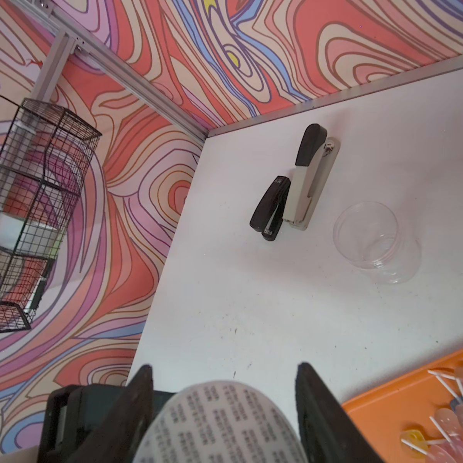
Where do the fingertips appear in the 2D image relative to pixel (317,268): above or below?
Below
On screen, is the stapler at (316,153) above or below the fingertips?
Above
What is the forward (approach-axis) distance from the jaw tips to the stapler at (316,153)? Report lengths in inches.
13.9 in
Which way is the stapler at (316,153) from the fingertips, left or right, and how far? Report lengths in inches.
Right 5.3 in
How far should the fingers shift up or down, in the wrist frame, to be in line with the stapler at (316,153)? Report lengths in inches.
Up 0.3 in
